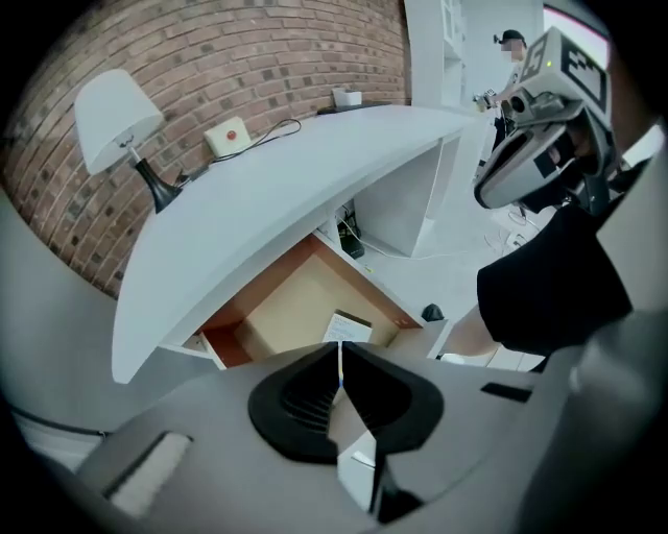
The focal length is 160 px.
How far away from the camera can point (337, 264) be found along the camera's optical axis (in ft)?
1.084

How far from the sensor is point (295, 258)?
1.121 ft

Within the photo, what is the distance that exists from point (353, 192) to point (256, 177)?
166mm

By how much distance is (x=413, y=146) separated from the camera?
0.196 meters

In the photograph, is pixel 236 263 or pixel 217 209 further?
pixel 217 209

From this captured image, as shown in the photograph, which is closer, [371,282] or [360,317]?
[371,282]

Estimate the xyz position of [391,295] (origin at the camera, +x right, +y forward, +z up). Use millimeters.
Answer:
(100, 272, -56)

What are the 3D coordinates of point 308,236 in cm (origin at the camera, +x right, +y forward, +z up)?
(-6.0, 32.6, 6.0)

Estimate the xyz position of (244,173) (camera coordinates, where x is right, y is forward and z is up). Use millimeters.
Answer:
(-158, 227, 157)

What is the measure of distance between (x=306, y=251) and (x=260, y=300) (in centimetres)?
15.4

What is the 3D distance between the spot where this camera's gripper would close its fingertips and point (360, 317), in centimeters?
25.4

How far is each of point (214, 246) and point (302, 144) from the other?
26.8 cm

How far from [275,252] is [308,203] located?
0.102m

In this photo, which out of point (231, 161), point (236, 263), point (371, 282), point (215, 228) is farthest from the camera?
point (231, 161)

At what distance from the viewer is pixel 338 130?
29.9cm

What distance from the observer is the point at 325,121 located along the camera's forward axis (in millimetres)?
418

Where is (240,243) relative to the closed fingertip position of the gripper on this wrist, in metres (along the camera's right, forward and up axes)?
(-0.090, 0.012, 0.071)

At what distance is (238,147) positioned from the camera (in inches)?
15.14

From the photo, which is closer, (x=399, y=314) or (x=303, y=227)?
(x=303, y=227)

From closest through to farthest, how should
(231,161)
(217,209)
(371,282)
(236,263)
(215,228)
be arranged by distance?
(236,263) → (215,228) → (217,209) → (371,282) → (231,161)

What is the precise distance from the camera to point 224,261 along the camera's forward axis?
114 millimetres

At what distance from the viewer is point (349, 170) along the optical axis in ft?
0.538

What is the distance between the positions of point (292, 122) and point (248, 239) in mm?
734

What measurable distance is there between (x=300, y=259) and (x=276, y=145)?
0.926 ft

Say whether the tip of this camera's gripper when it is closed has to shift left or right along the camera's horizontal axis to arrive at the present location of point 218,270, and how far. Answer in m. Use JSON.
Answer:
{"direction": "left", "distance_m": 0.103}

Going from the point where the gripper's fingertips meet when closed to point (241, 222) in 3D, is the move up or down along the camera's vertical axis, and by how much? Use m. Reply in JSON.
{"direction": "up", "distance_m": 0.095}

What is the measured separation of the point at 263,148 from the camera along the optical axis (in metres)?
0.318
